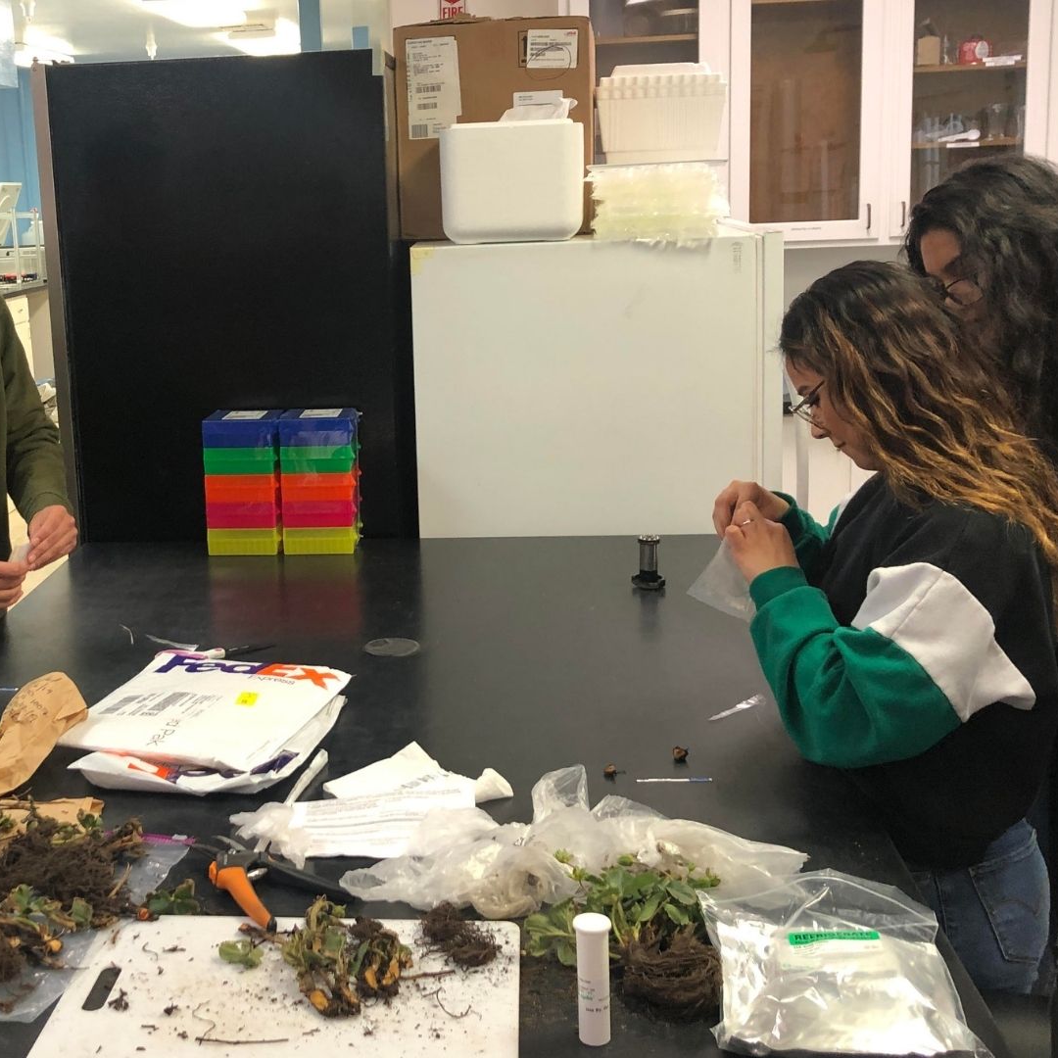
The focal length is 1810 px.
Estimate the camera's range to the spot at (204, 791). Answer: 188.6 cm
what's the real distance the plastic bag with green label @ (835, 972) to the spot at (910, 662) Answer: 36.6 cm
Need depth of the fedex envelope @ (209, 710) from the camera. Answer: 205.5 cm
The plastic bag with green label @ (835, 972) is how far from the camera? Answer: 150.9 cm
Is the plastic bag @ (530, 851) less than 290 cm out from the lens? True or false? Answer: true
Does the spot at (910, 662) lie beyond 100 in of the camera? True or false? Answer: false
